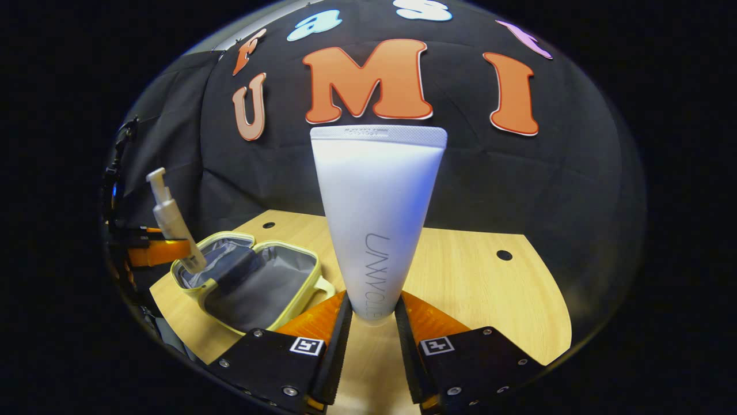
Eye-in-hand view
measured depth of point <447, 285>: 363 mm
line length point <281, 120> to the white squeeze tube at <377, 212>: 629 mm
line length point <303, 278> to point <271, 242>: 135 mm
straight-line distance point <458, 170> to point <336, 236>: 474 mm
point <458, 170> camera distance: 453 mm
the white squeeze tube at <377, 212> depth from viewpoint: 66 mm
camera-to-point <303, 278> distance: 391 mm
